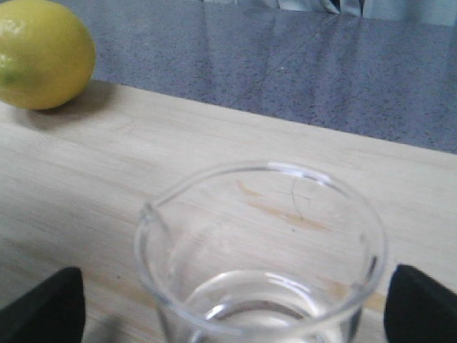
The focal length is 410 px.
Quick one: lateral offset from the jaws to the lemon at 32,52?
Left by 11.5 centimeters.
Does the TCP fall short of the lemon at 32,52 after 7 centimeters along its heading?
Yes.
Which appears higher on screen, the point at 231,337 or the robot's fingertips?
The robot's fingertips.
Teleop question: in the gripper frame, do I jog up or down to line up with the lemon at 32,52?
Up.
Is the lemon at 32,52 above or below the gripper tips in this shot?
Above.
